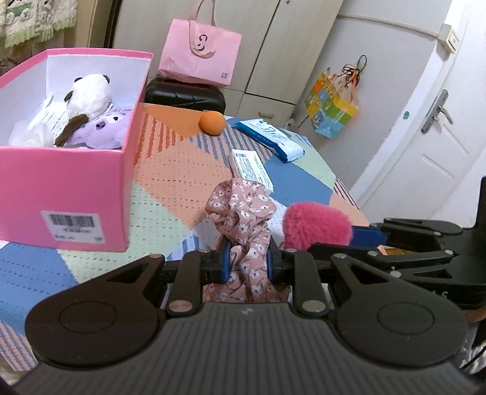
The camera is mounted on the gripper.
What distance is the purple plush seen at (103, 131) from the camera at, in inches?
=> 9.1
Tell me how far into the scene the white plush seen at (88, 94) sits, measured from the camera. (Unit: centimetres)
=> 23.7
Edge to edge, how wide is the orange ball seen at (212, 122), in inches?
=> 1.8
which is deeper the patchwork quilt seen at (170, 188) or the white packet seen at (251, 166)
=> white packet
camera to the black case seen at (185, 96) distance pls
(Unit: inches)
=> 32.6
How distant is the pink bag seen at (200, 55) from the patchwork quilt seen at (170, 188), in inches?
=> 30.7
